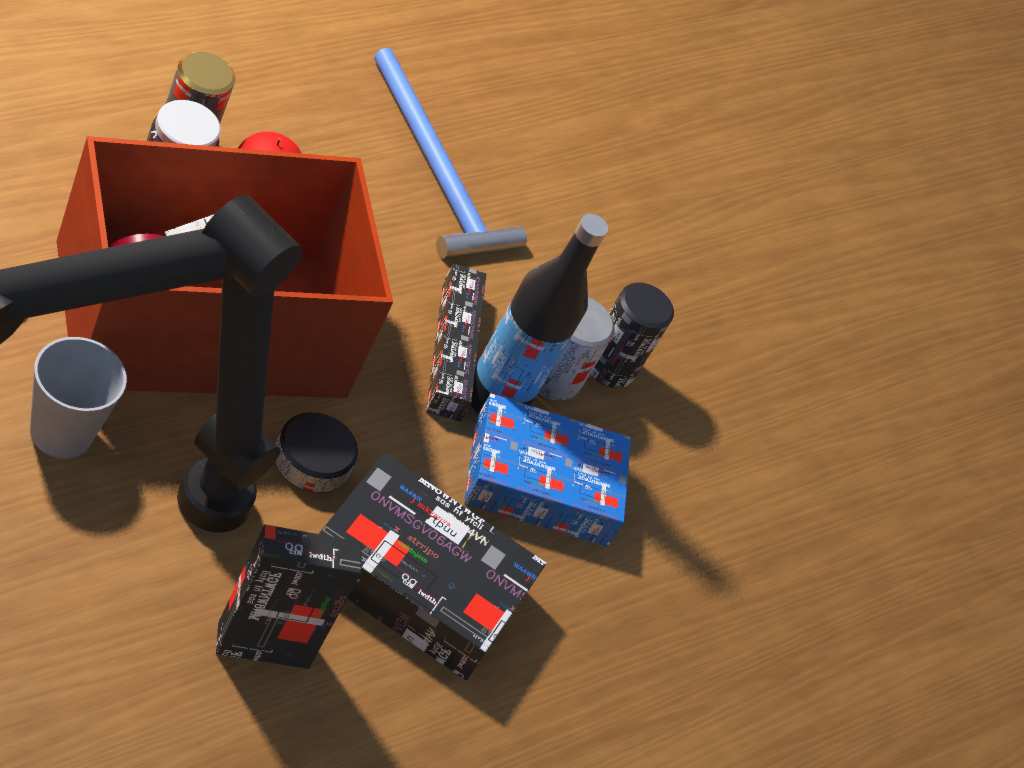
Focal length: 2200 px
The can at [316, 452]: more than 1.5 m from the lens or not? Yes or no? Yes.
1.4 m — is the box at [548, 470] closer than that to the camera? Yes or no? No.
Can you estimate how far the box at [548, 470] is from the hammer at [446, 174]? Around 0.45 m.
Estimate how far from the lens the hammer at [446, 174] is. Around 2.64 m.
